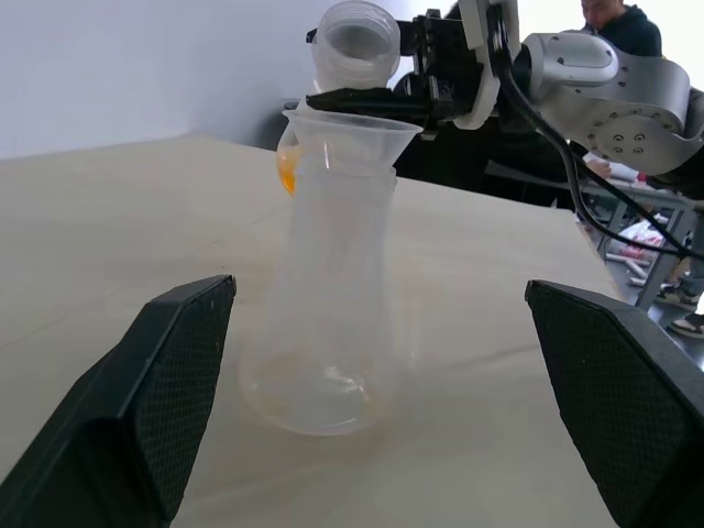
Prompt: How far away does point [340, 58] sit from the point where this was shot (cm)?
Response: 22.5

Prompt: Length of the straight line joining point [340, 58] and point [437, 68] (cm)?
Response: 5.2

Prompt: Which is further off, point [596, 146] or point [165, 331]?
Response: point [596, 146]

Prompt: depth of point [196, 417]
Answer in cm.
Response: 7.6

